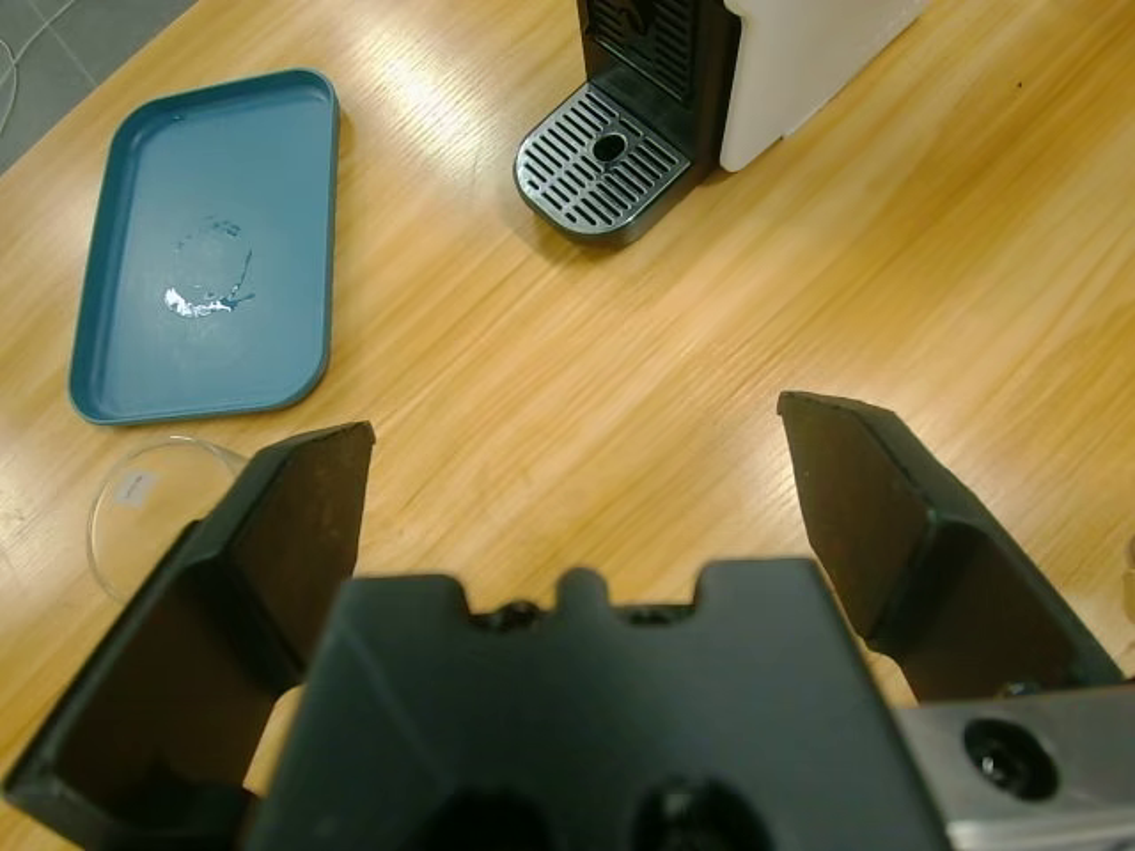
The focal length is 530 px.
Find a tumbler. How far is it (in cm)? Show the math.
Pixel: (153, 504)
Endpoints: (90, 566), (207, 439)
Apparent size = sqrt((207 - 90)^2 + (566 - 439)^2) = 173 px
Actual size: about 10.0 cm
Depth = focal length * actual size / apparent size = 530 * 10.0 / 173 = 30.6 cm
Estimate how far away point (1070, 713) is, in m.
0.05
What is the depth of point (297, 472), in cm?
9.0
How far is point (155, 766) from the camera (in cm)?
6.1
